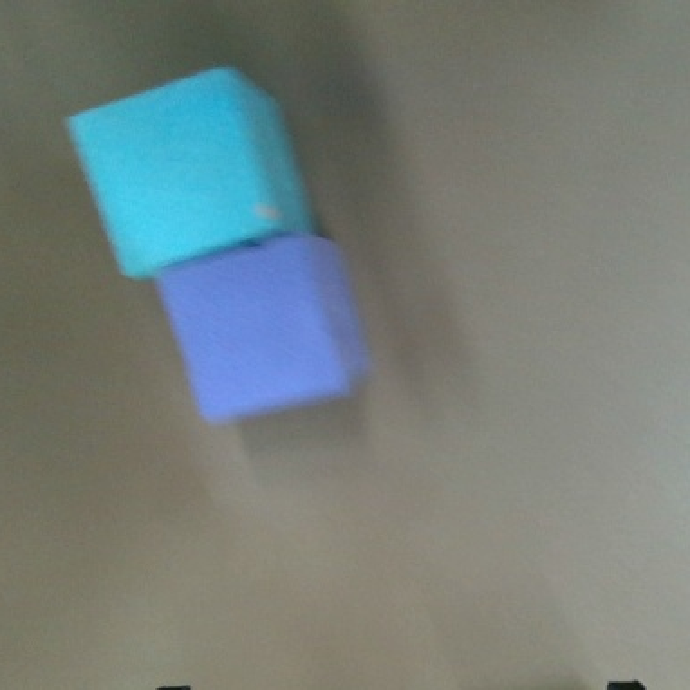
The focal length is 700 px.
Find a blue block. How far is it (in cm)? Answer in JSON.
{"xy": [188, 163], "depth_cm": 25.3}
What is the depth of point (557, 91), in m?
0.29
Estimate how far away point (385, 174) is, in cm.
30.4
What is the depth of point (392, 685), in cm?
36.2
